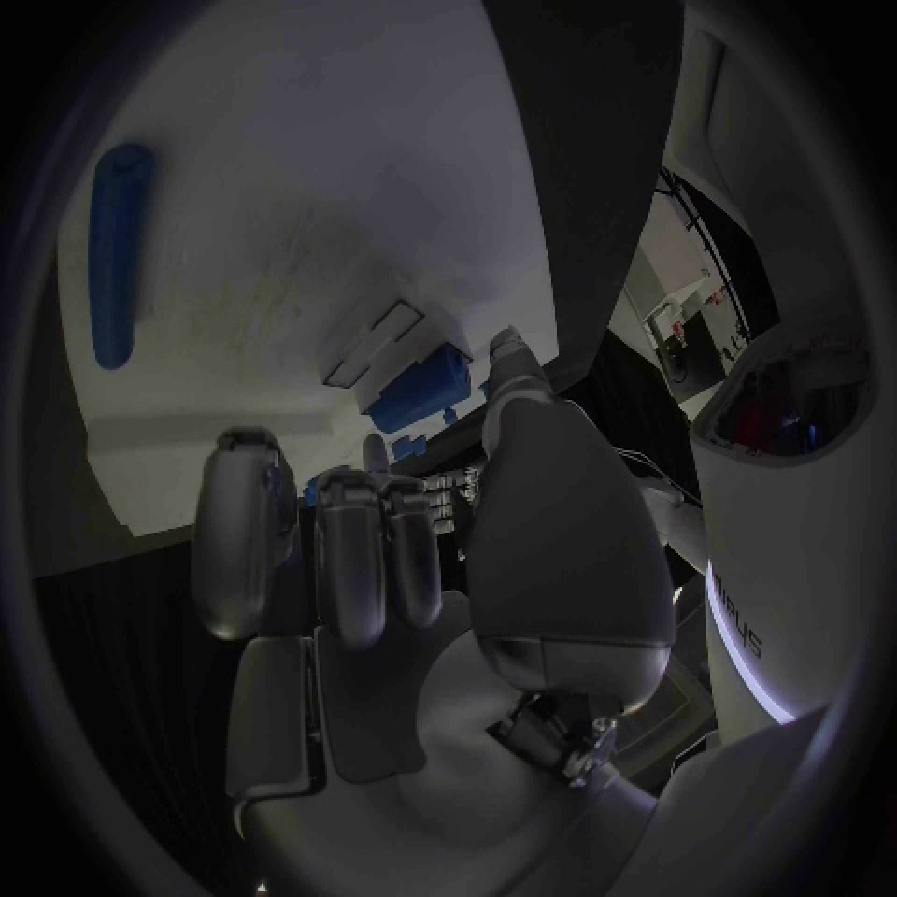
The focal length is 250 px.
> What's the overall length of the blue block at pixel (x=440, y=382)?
roughly 59 millimetres
